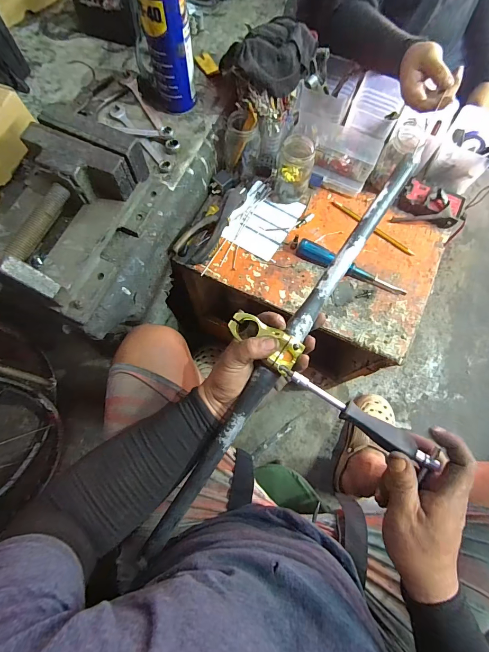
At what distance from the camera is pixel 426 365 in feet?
3.392

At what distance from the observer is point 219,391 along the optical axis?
0.404 metres

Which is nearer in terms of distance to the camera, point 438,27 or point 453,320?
point 438,27

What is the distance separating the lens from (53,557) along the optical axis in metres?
0.286

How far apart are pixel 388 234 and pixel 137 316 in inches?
18.66

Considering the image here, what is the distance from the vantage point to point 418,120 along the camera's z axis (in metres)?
0.617

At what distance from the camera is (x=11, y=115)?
0.497m

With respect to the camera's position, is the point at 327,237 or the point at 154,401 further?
the point at 327,237

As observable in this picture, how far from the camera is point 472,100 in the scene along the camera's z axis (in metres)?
0.834

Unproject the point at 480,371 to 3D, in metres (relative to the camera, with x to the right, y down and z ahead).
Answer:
(0.740, 0.142, 1.035)

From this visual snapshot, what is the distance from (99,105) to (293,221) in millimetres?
398

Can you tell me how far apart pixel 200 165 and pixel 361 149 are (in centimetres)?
29.8

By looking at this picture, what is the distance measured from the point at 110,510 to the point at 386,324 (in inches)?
19.15

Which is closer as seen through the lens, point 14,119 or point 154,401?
point 154,401

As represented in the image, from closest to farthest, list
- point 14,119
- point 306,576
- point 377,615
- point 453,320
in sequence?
point 306,576 → point 377,615 → point 14,119 → point 453,320

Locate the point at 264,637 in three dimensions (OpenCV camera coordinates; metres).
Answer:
(0.017, 0.263, 0.278)

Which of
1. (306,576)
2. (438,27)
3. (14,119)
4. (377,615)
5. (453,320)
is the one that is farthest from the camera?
(453,320)

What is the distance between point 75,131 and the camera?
1.487 ft

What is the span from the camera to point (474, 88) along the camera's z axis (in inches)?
32.51

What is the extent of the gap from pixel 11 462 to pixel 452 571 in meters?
1.014

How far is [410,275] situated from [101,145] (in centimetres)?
53.7

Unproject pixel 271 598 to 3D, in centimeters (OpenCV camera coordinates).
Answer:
(2.6, 27.0, 32.6)

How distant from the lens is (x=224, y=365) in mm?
394
